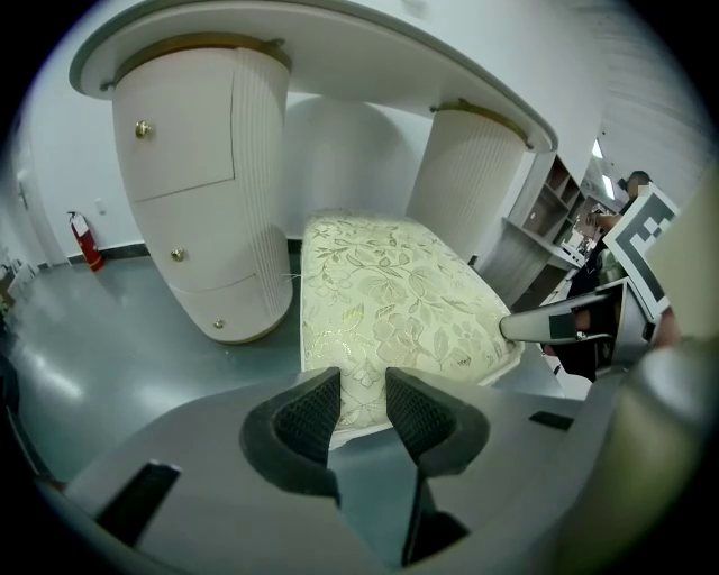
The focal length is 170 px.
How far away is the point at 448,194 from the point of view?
1.313 feet

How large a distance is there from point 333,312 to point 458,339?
4.50 inches

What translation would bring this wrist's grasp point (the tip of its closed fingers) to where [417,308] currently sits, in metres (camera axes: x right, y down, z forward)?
(0.042, -0.033, 0.038)

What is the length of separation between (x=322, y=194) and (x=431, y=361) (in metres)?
0.776

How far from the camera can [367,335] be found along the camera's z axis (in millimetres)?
128

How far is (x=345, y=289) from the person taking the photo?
146 mm

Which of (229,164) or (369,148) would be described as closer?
(229,164)

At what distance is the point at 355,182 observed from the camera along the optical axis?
2.236 feet

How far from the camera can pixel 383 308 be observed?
142 mm

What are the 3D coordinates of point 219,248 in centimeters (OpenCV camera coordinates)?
(-29.5, -7.7, 28.5)

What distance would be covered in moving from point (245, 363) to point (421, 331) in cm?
50.1

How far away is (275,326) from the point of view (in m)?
0.509

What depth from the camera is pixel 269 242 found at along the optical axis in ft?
1.219

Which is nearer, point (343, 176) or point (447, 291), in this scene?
point (447, 291)

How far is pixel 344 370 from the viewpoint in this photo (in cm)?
11.6

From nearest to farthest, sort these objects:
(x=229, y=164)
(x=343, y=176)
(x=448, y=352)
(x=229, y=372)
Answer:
(x=448, y=352) → (x=229, y=164) → (x=229, y=372) → (x=343, y=176)

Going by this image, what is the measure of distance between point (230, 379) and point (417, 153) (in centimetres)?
106.5

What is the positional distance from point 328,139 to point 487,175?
58.6 centimetres

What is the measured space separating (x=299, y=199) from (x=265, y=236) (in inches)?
17.30

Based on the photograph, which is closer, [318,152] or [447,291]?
[447,291]

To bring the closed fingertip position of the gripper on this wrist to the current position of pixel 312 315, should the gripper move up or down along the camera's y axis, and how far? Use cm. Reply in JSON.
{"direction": "up", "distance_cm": 3.0}

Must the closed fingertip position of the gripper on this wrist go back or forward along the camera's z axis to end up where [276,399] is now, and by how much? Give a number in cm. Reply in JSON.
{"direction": "back", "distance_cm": 4.6}

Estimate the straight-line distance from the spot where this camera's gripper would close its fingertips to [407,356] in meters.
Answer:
0.031

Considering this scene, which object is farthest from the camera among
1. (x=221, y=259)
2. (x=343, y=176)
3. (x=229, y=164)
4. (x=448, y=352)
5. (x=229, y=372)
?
(x=343, y=176)

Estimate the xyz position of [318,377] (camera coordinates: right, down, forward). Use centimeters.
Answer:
(-2.7, 5.6, 9.4)

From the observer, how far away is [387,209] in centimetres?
78.7

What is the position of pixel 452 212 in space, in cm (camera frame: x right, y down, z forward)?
(25.3, -20.7, 42.2)
